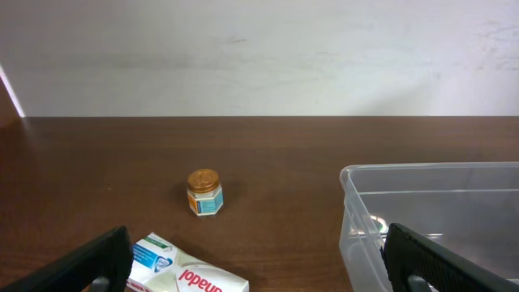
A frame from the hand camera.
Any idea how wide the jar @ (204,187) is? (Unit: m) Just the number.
0.042
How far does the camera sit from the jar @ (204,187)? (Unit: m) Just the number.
0.323
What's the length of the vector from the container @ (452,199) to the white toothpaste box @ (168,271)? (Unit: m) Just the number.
0.305
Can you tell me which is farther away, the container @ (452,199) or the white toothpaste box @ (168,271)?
container
